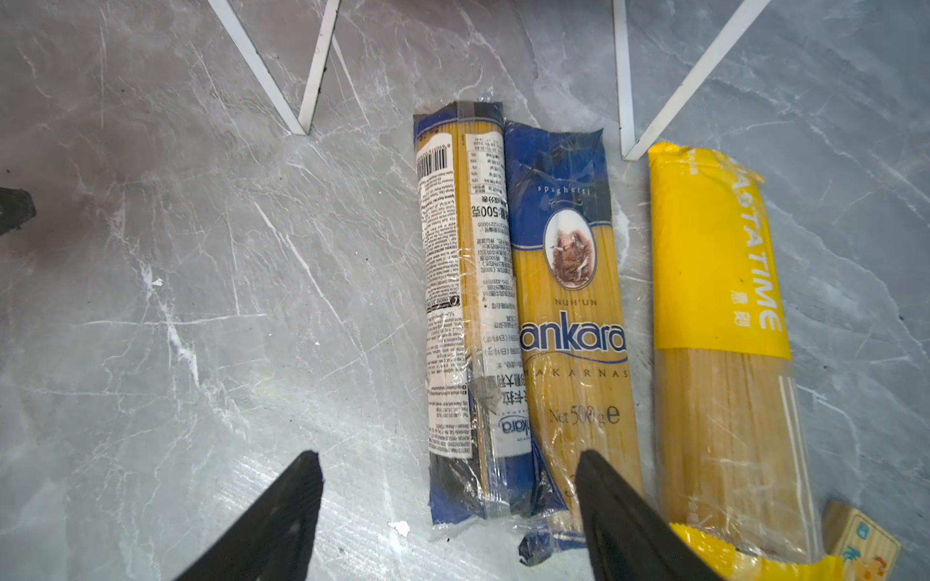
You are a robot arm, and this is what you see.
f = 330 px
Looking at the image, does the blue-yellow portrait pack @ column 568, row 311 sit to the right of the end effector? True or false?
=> true
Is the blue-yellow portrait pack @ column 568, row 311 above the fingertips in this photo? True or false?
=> true
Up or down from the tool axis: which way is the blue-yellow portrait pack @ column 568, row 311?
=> down
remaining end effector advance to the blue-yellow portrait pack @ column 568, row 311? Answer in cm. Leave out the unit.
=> 12.0
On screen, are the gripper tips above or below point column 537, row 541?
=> above
